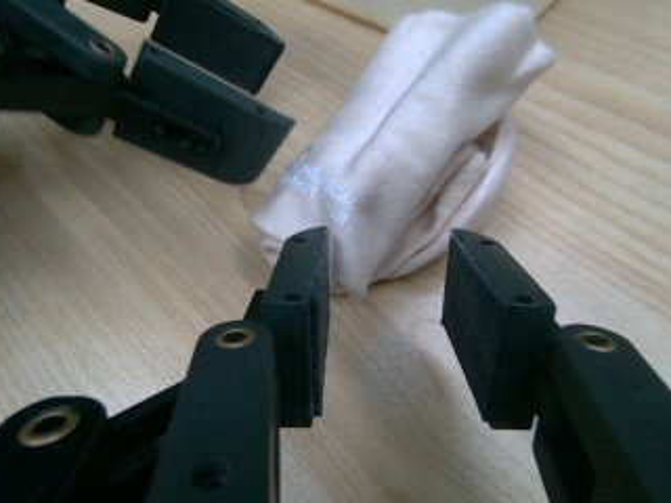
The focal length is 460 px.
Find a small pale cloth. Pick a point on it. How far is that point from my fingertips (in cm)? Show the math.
Where the fingertips would meet: pixel (387, 277), depth ≈ 11.2 cm
Small pale cloth: pixel (393, 179), depth ≈ 9.7 cm
Forward = object depth − fingertip depth = 9.7 − 11.2 = -1.5 cm
Right of the fingertips ≈ 0.0 cm
Down from the fingertips ≈ -2.2 cm
Straight-line distance = √(forward² + right² + down²) = √((-1.5)² + 0.0² + (-2.2)²) = 2.7 cm
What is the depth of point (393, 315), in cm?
12.7
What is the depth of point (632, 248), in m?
0.133
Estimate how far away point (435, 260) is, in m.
0.135
